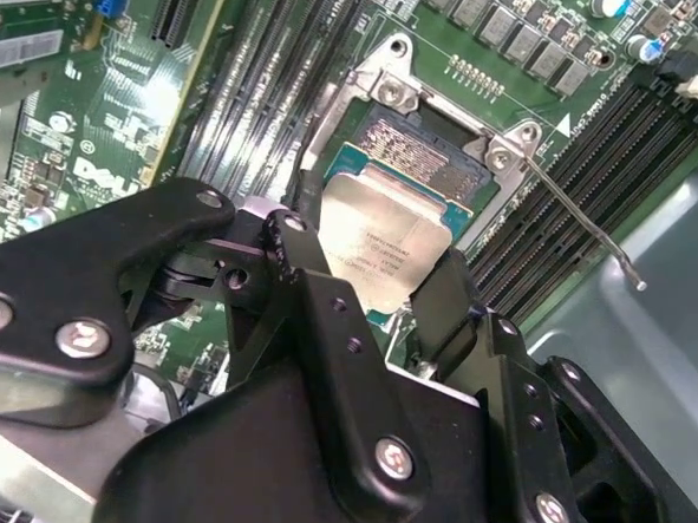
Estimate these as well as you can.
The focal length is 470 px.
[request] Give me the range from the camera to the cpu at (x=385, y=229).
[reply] 14.2 centimetres.
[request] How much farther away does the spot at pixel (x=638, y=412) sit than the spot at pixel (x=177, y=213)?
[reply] 6.1 centimetres.
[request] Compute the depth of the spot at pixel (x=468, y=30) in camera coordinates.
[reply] 15.2 centimetres.
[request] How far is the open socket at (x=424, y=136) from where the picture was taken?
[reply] 16.7 centimetres.
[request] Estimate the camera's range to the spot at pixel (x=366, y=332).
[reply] 8.3 centimetres.
